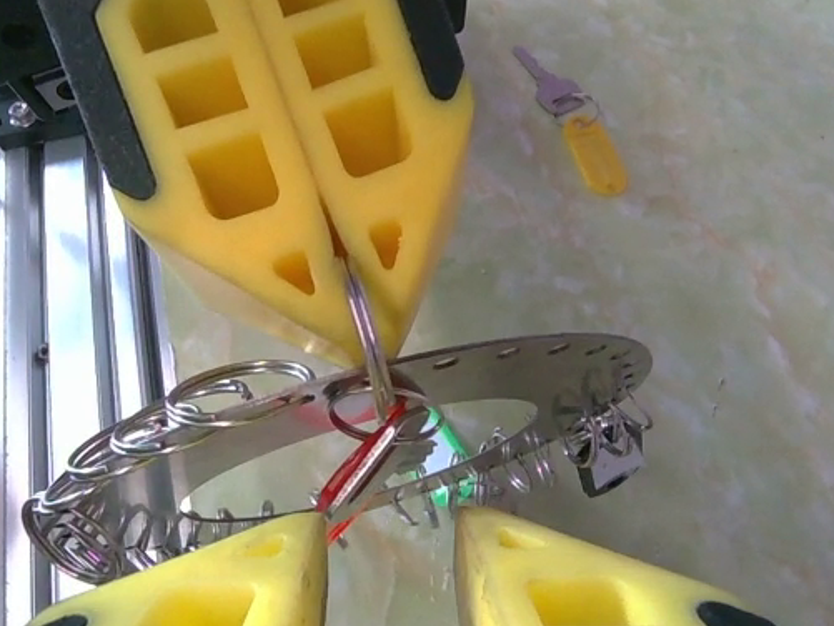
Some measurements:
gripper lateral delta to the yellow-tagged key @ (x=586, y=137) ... Right: 105 mm
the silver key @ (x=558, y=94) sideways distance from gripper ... Right: 95 mm
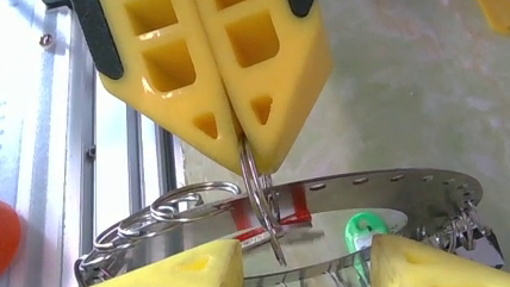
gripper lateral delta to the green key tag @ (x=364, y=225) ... Right: 33 mm
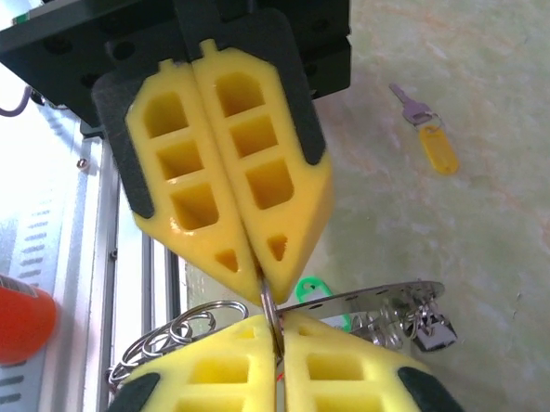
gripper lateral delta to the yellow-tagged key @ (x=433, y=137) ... Right: 136 mm
